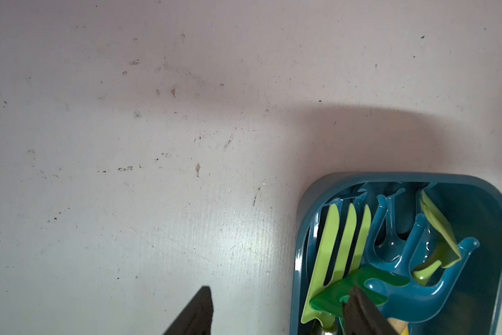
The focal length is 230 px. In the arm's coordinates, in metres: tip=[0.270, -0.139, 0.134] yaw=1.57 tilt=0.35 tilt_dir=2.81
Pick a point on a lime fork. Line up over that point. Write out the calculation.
Lime fork: pixel (318, 274)
Going straight down, the gripper lands at: (262, 207)
Offset right in the image ≈ 0.040 m
Offset up in the image ≈ -0.037 m
Image right, in the arm's axes = (cos(yaw), sin(yaw)) = (cos(1.57), sin(1.57)) = (0.001, 1.000)
Image up, in the arm's axes = (-sin(yaw), cos(yaw)) = (-1.000, 0.001)
Move = offset right × image right + offset up × image up = 0.040 × (0.001, 1.000) + (-0.037) × (-1.000, 0.001) = (0.037, 0.040) m
Target = tip + move = (0.270, -0.139) + (0.037, 0.040) = (0.307, -0.099) m
Distance to move = √(0.037² + 0.040²) = 0.054 m
Already lined up (within 0.02 m)? 0.054 ≥ 0.02, so no
